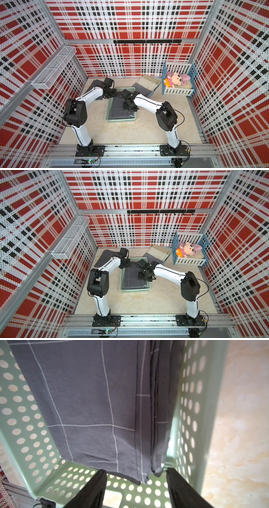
1. The pillowcase at column 87, row 398: how far above or below the gripper axis, as the wrist camera sees it?
up: 0.060 m
2. Left or right of the gripper: the pillowcase at column 87, row 398?
left
3. How far must the jaws travel forward to reach the level of the pillowcase at column 87, row 398?
approximately 0.062 m
